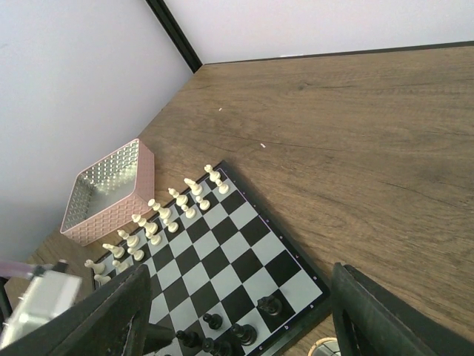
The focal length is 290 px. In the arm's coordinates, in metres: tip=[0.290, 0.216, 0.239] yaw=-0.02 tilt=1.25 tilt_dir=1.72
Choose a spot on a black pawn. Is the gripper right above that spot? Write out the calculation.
Black pawn: pixel (215, 320)
Going straight down, the gripper lands: below the image
Error right in the image ≈ -0.126 m
Error up in the image ≈ 0.063 m
Image right, in the arm's axes = (cos(yaw), sin(yaw)) = (cos(-0.02), sin(-0.02)) = (1.000, -0.020)
Image up, in the arm's axes = (-sin(yaw), cos(yaw)) = (0.020, 1.000)
Move = error right × image right + error up × image up = -0.126 × (1.000, -0.020) + 0.063 × (0.020, 1.000) = (-0.125, 0.066) m
New position = tip + move = (0.290, 0.216) + (-0.125, 0.066) = (0.165, 0.282) m
Distance to move = √((-0.125)² + 0.066²) = 0.141 m
Lined up (within 0.02 m)? 0.141 ≥ 0.02, so no
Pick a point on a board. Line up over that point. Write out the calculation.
Board: pixel (231, 256)
Going straight down, the gripper lands: below the image
Error right in the image ≈ -0.110 m
Error up in the image ≈ 0.138 m
Image right, in the arm's axes = (cos(yaw), sin(yaw)) = (cos(-0.02), sin(-0.02)) = (1.000, -0.020)
Image up, in the arm's axes = (-sin(yaw), cos(yaw)) = (0.020, 1.000)
Move = error right × image right + error up × image up = -0.110 × (1.000, -0.020) + 0.138 × (0.020, 1.000) = (-0.107, 0.140) m
New position = tip + move = (0.290, 0.216) + (-0.107, 0.140) = (0.183, 0.356) m
Distance to move = √((-0.107)² + 0.140²) = 0.176 m
Already lined up (within 0.02 m)? 0.176 ≥ 0.02, so no
